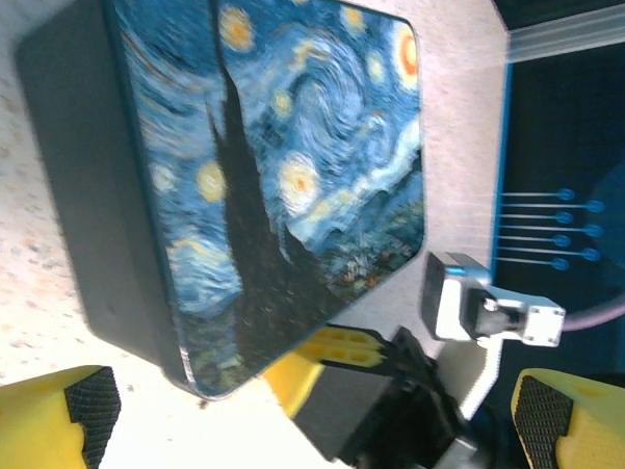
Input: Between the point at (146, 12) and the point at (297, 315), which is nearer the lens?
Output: The point at (146, 12).
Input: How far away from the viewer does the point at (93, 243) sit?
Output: 13.5 cm.
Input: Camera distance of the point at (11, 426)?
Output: 6.3 cm.
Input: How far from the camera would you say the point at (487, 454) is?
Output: 20.9 cm.
